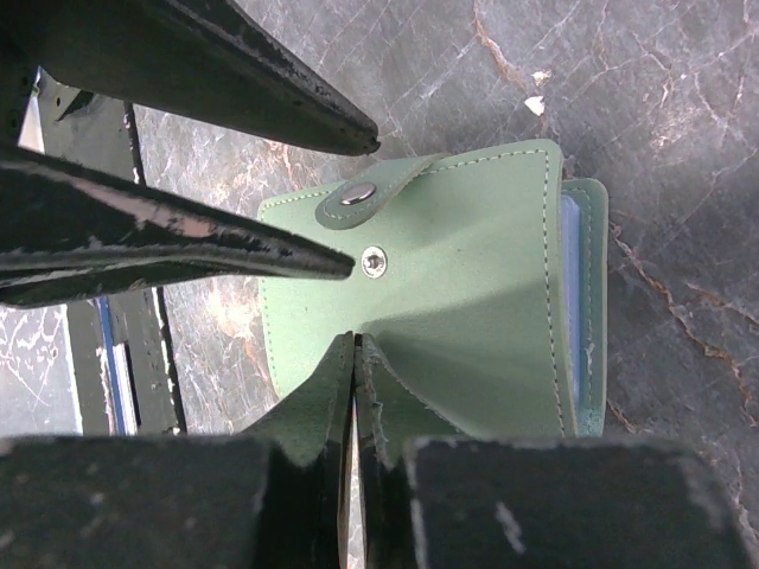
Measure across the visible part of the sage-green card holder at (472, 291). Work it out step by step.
True size ≈ 10.6 cm
Opposite edges: (260, 288), (605, 288)
Apparent size = 605 - 260 = 345 px
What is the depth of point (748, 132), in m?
0.110
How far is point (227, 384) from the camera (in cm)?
23.7
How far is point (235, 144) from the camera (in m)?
0.228
